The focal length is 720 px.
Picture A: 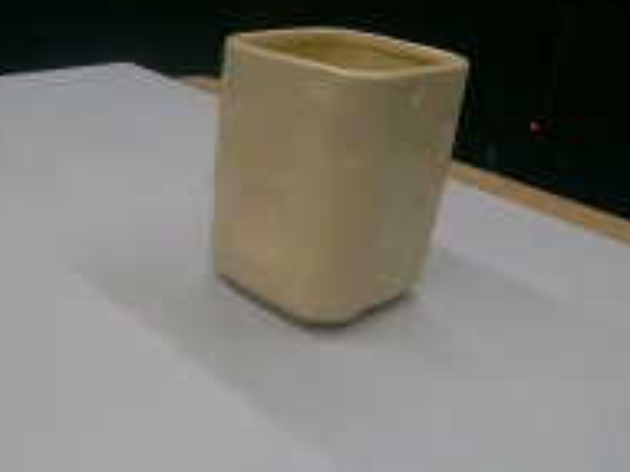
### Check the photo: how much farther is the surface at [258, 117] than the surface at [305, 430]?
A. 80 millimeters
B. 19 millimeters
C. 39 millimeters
C.

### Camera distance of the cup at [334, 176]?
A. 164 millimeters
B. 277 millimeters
B.

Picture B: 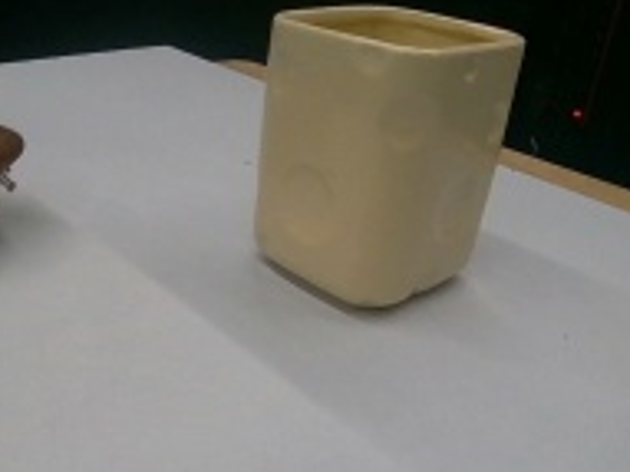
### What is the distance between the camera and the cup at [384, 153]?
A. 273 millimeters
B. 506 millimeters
A.

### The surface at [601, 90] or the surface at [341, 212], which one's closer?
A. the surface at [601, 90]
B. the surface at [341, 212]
B.

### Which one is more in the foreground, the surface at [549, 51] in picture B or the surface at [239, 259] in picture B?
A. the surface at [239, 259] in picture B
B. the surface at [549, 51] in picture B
A.

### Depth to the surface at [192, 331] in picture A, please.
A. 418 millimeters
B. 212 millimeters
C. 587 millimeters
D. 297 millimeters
D.

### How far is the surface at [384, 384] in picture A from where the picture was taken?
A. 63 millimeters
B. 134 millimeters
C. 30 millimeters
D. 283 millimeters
D.

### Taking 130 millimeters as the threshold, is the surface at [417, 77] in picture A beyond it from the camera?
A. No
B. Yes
B.

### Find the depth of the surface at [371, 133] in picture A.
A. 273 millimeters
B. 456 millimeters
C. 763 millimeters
A.

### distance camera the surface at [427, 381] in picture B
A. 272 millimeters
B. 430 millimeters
A.

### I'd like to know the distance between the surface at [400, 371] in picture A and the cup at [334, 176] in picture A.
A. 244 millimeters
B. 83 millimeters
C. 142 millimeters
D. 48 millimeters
B.

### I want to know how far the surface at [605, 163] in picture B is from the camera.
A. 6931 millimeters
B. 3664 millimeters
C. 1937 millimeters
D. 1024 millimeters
C.

